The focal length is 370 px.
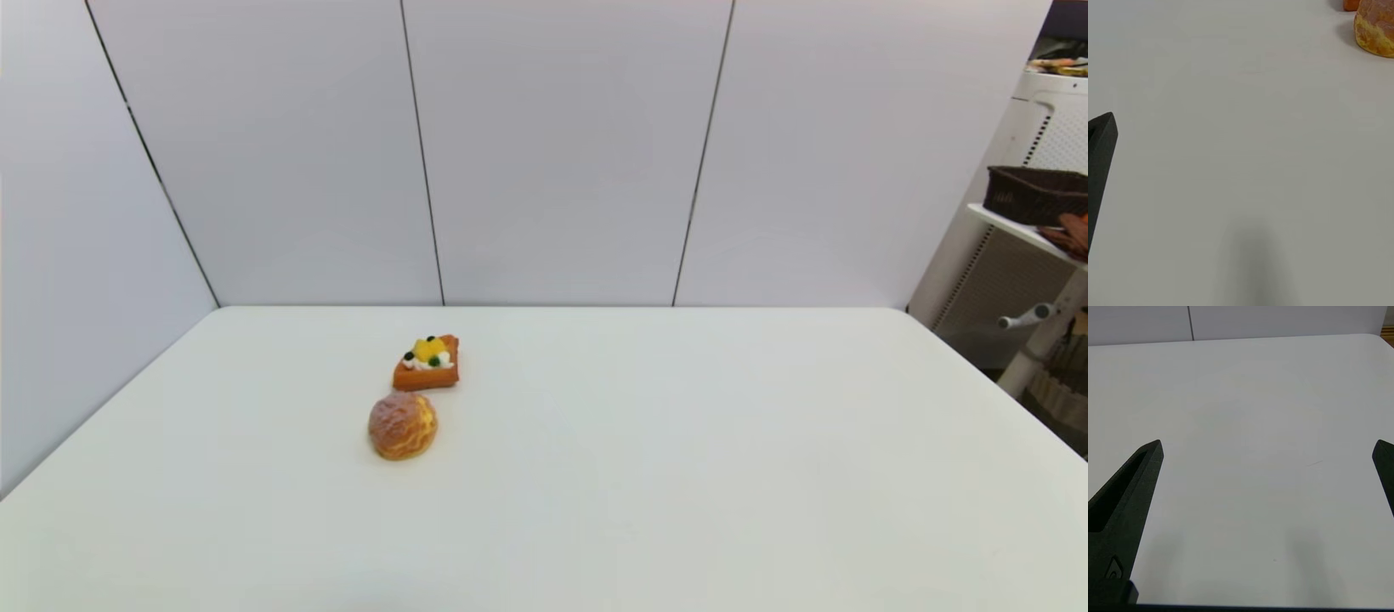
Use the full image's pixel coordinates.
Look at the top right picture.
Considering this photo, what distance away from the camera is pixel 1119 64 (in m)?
0.336

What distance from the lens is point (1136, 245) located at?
8.06 inches

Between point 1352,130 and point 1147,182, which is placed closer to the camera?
point 1147,182

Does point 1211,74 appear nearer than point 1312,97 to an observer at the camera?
No

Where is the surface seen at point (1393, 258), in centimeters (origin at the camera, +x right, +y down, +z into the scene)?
(8.2, 5.6, 20.2)

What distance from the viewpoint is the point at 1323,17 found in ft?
1.365

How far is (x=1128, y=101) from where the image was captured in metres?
0.296

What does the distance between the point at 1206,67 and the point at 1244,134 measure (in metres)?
0.097

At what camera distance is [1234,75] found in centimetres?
32.6

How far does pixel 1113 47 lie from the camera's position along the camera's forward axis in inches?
14.14

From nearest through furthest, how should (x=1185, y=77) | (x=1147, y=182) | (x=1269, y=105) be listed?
(x=1147, y=182)
(x=1269, y=105)
(x=1185, y=77)

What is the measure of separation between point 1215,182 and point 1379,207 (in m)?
0.101

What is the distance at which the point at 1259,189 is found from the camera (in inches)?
9.22

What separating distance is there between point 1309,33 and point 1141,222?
269 millimetres

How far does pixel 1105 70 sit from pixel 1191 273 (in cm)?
21.6

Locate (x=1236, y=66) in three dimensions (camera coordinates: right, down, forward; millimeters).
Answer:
(-4, -79, 338)

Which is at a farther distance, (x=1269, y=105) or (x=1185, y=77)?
(x=1185, y=77)

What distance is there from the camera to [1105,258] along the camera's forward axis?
0.199 meters

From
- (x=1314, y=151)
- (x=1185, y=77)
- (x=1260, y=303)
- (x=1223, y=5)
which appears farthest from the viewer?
(x=1223, y=5)

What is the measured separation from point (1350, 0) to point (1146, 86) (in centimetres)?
25.6

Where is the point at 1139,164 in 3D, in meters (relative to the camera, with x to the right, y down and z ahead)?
(-0.068, 0.007, 0.248)

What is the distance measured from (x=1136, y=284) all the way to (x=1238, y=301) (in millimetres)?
52

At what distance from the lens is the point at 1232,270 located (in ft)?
0.640
